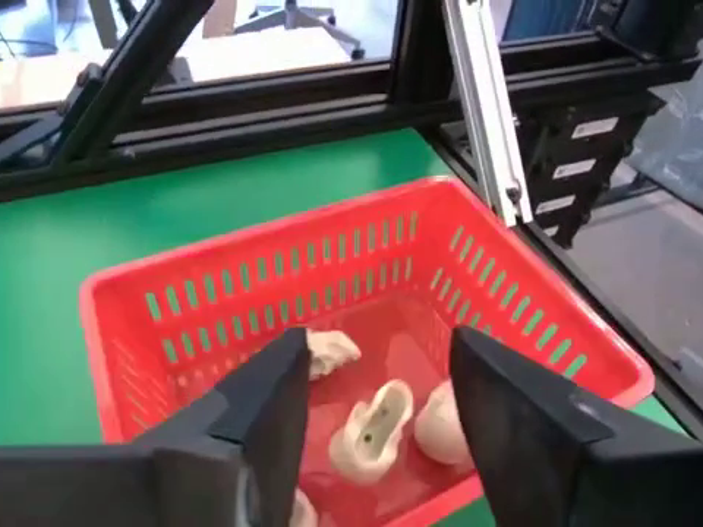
depth of point (x=508, y=47)
Answer: 37.7 cm
Distance of point (x=54, y=120) from the lens?
Answer: 24.6 cm
Guess how far point (x=568, y=407) is from the lens.
Answer: 6.8 cm
